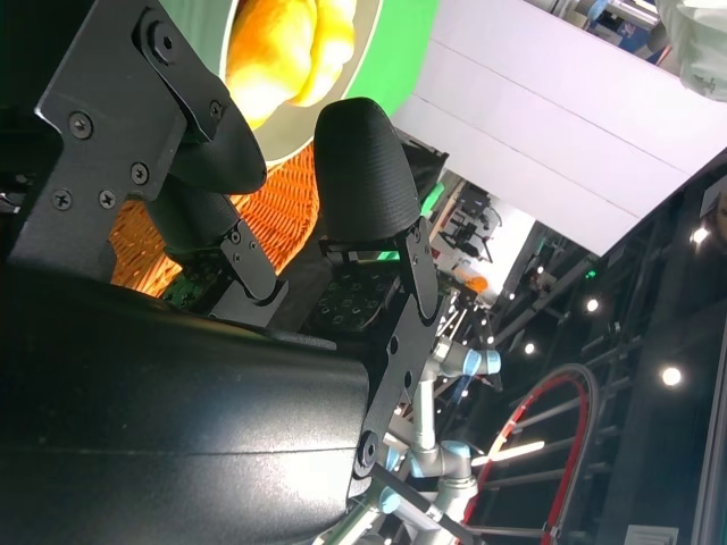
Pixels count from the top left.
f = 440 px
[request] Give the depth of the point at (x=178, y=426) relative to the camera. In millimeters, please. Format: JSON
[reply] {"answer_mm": 57}
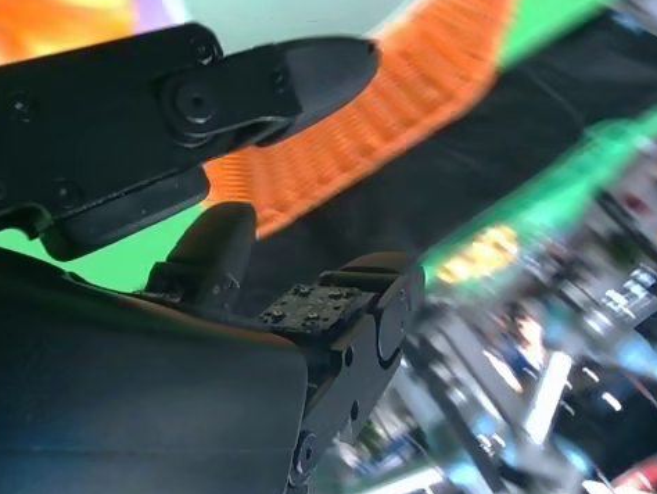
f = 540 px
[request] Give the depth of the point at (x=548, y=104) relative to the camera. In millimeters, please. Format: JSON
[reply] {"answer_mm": 1067}
